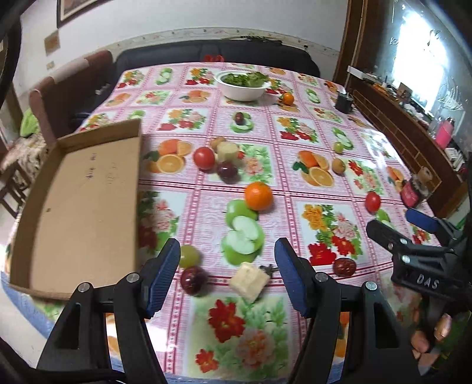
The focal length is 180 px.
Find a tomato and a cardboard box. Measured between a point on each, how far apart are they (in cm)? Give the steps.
Tomato: at (203, 156), depth ≈ 25.2 cm
Cardboard box: at (76, 234), depth ≈ 17.3 cm
Gap across the image ≈ 19.5 cm
Depth gap = 25.2 - 17.3 = 7.9 cm
Total distance = √(gap across the image² + depth gap²) = √(19.5² + 7.9²) = 21.0 cm
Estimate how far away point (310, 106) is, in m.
0.47
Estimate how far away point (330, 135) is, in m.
0.36
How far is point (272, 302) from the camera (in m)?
0.15
